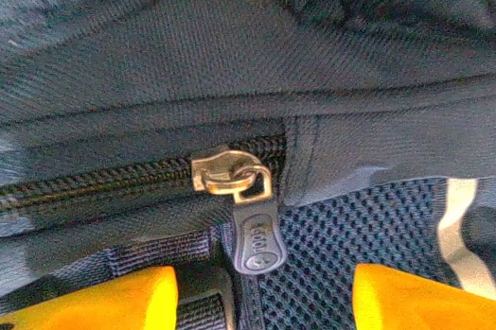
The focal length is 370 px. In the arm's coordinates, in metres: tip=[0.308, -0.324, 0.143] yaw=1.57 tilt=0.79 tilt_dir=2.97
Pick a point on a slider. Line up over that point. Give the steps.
Slider: pixel (230, 176)
Where the gripper would land: (259, 285)
Gap right in the image ≈ -0.010 m
Gap up in the image ≈ 0.024 m
Image right, in the arm's axes = (cos(yaw), sin(yaw)) = (cos(1.57), sin(1.57)) = (0.001, 1.000)
Image up, in the arm's axes = (-sin(yaw), cos(yaw)) = (-1.000, 0.001)
Move = gap right × image right + gap up × image up = -0.010 × (0.001, 1.000) + 0.024 × (-1.000, 0.001) = (-0.024, -0.010) m
Target = tip + move = (0.308, -0.324) + (-0.024, -0.010) = (0.284, -0.334) m
Length of the move = √((-0.024)² + (-0.010)²) = 0.026 m
Already lined up (within 0.02 m)? 0.026 ≥ 0.02, so no
